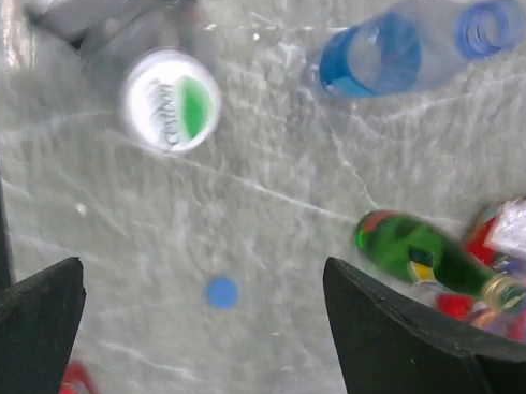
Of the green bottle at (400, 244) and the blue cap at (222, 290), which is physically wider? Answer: The green bottle.
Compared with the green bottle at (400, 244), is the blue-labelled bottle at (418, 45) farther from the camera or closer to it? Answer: Closer.
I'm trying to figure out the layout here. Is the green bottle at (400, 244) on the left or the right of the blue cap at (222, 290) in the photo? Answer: Right.
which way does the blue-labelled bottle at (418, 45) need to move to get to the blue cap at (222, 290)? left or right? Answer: Left.
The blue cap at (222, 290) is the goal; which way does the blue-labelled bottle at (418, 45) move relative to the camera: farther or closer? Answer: Farther.
